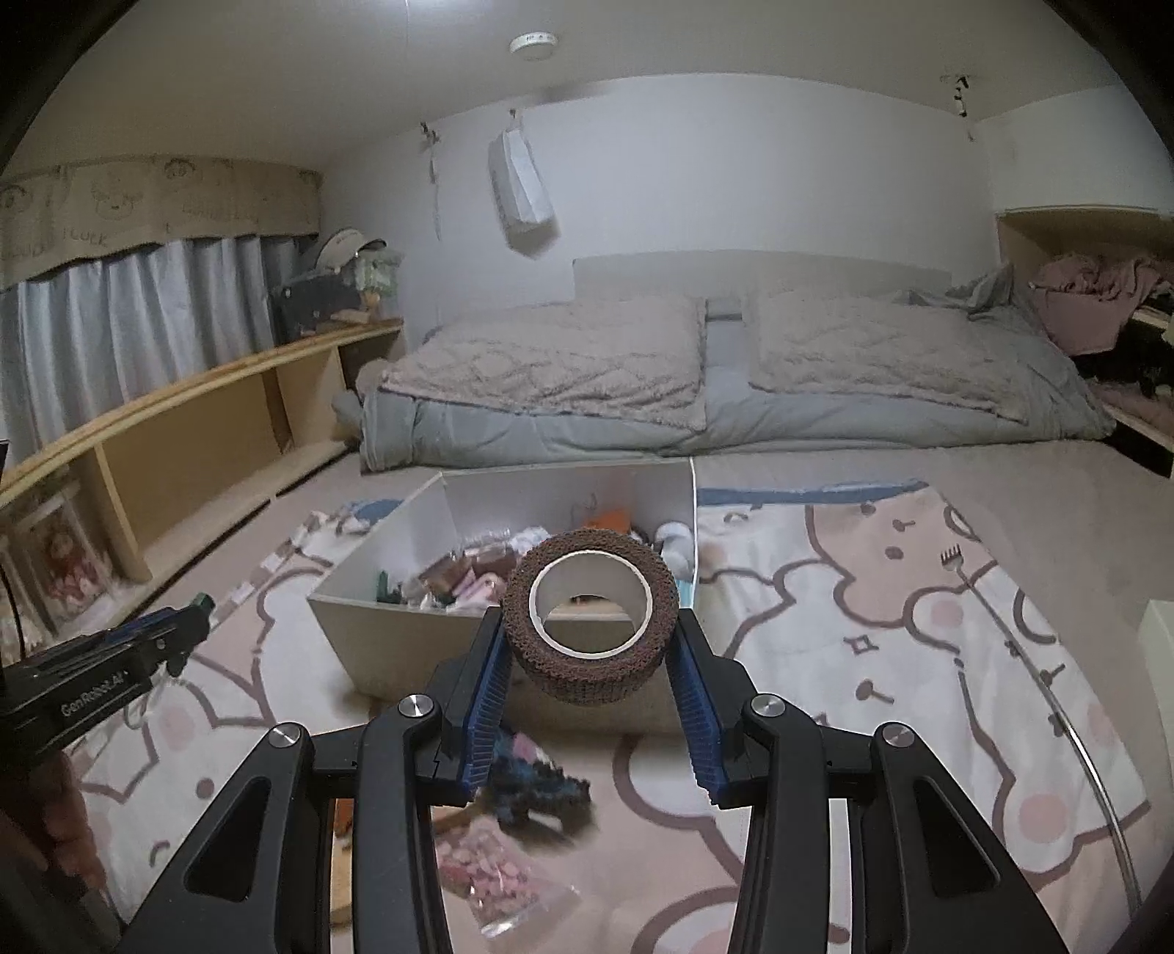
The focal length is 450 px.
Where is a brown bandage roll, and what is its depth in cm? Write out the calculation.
Location: (609, 564)
Edges: (508, 584), (665, 646)
Size in the image = √((665 − 508)² + (646 − 584)²) = 169 px
Physical size ≈ 4.3 cm
Depth = focal length × physical size / size in the image = 450 × 4.3 / 169 = 11.4 cm
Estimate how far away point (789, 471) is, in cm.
71.1
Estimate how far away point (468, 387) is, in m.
0.870
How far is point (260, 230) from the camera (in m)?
0.865
